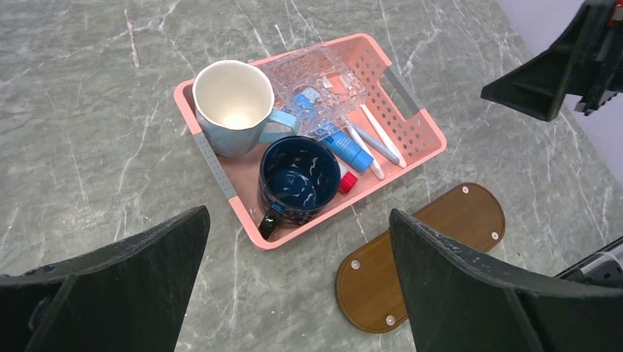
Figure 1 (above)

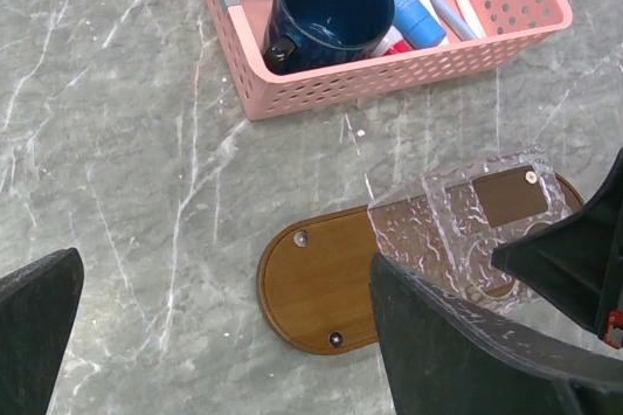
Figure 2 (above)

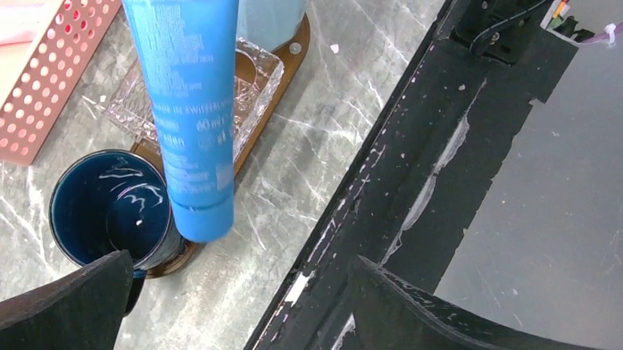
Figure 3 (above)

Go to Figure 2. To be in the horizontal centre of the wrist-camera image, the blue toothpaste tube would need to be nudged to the left.
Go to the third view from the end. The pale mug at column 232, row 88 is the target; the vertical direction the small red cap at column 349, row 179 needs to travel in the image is up.
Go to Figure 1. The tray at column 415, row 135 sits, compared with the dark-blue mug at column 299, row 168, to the right in the photo.
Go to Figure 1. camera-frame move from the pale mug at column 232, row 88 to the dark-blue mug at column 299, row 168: 7 cm right, 8 cm down and 6 cm forward
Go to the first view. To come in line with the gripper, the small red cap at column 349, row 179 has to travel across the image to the left.
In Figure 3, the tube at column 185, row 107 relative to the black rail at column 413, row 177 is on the left.
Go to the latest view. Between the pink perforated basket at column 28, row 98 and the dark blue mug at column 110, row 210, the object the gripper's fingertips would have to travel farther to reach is the pink perforated basket.
